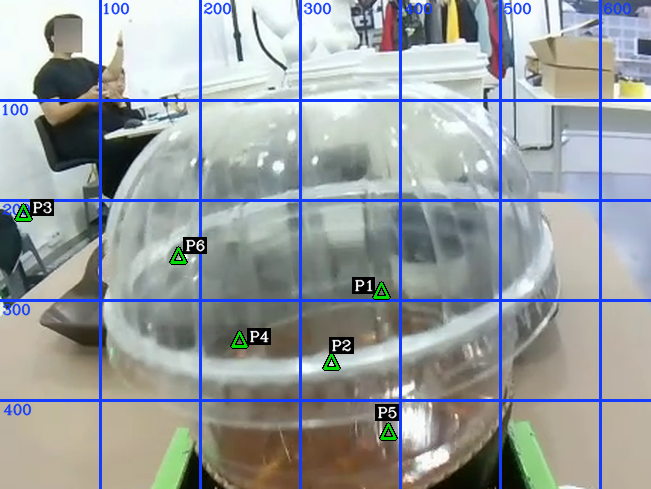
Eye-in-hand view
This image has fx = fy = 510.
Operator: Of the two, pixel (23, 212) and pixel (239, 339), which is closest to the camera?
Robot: Pixel (239, 339).
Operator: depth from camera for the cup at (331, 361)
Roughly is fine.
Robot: Around 7 centimeters.
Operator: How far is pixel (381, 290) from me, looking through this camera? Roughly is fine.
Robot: Around 7 centimeters.
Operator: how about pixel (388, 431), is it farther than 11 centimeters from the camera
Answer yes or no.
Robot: No.
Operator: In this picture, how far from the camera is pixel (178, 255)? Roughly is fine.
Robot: Around 8 centimeters.
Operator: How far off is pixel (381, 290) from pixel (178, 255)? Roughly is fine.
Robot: Around 3 centimeters.
